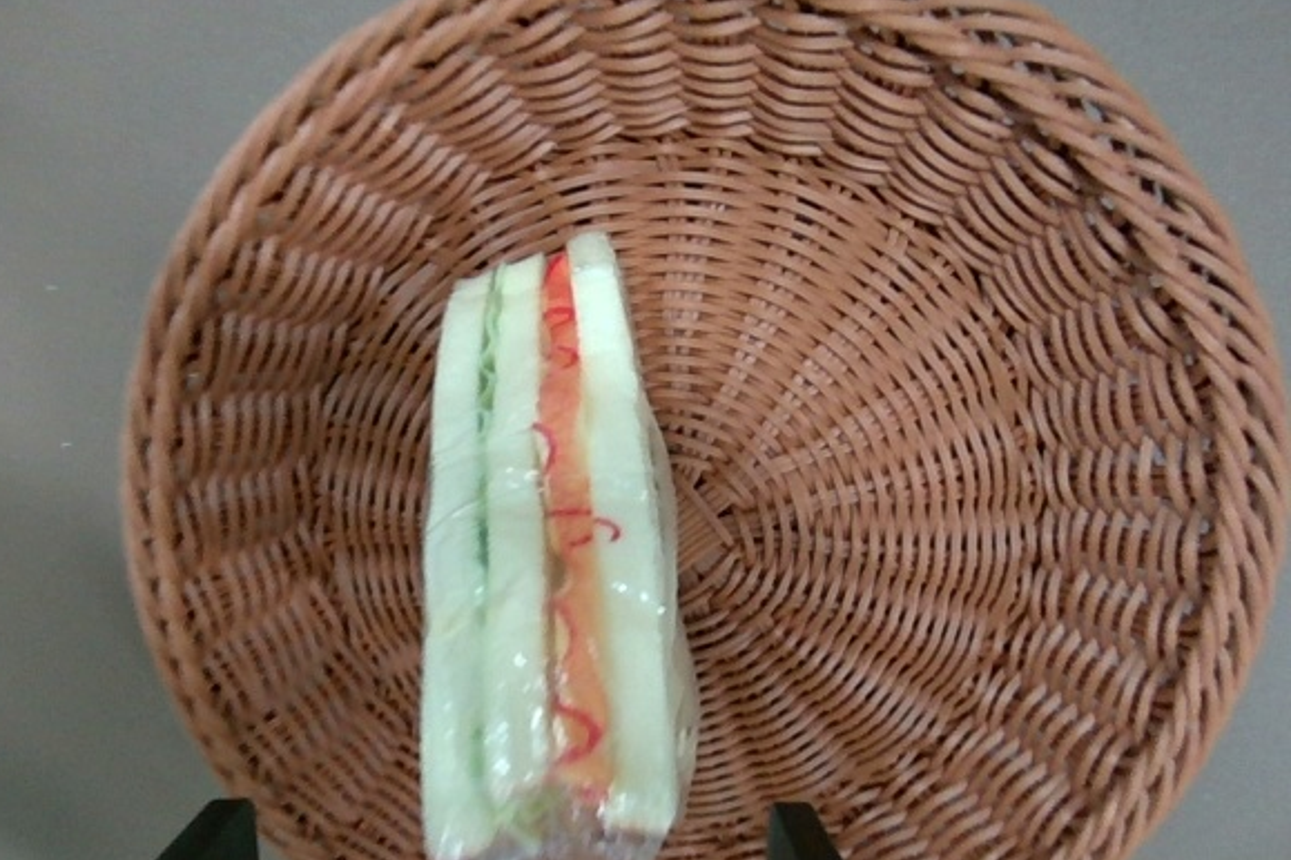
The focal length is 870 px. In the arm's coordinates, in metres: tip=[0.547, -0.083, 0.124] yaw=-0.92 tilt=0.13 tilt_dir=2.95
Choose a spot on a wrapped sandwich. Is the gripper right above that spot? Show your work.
Wrapped sandwich: at (545, 571)
Spot straight below the gripper: (519, 814)
Offset right in the picture ~ 0.002 m
Offset up in the picture ~ 0.040 m
Picture right, in the arm's axes = (cos(yaw), sin(yaw)) = (cos(-0.92), sin(-0.92)) = (0.606, -0.796)
Picture up, in the arm's axes = (-sin(yaw), cos(yaw)) = (0.796, 0.606)
Move = offset right * picture right + offset up * picture up = 0.002 * (0.606, -0.796) + 0.040 * (0.796, 0.606) = (0.033, 0.023) m
Target = tip + move = (0.547, -0.083) + (0.033, 0.023) = (0.580, -0.060) m
Length of the move = sqrt(0.033**2 + 0.023**2) = 0.040 m
Lined up (within 0.02 m)? 0.040 >= 0.02, so no
